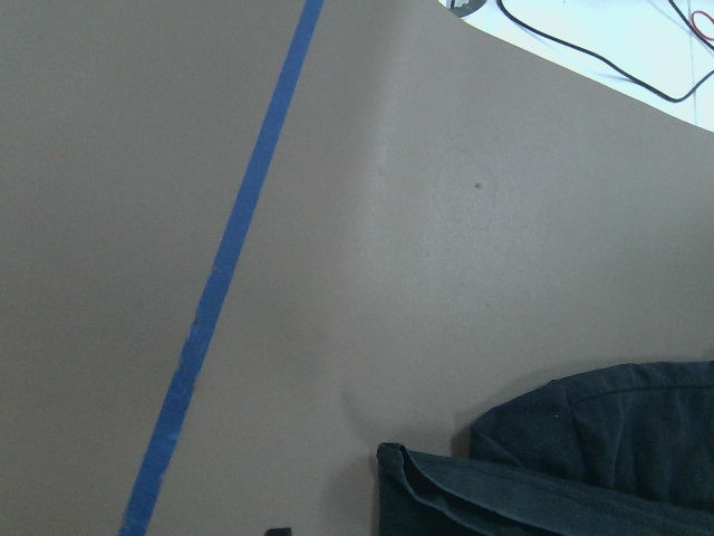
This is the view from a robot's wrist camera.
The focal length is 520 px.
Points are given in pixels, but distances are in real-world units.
Query: What's the straight distance from pixel (512, 331) over to pixel (314, 426)?
Result: 118mm
Query: Give the depth of pixel (562, 280) relative to the camera.
Result: 298mm
Query: What's the z-distance of pixel (117, 64) from the camera?
Result: 258mm
Query: Distance from camera: which is greater, pixel (512, 331) or pixel (314, 426)?
Result: pixel (512, 331)
Query: Need depth of pixel (661, 303) from the camera.
Result: 314mm
